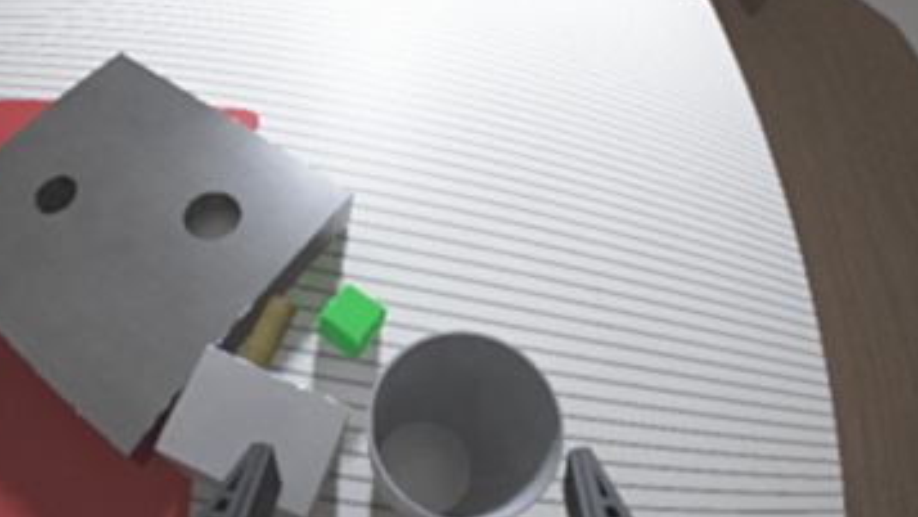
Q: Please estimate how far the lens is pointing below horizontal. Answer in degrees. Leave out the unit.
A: 55
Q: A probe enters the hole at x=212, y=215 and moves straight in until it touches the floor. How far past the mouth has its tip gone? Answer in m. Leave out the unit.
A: 0.013
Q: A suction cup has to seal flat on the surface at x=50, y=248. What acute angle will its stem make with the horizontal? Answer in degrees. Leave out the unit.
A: 90
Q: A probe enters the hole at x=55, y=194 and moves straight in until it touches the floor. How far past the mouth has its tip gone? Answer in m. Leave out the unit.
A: 0.024
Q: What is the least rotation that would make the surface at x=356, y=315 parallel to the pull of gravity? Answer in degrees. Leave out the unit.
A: 90
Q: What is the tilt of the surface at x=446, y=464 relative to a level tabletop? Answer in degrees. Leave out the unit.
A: 0
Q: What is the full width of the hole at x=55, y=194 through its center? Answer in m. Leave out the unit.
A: 0.027
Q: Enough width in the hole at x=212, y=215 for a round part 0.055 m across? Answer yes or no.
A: no
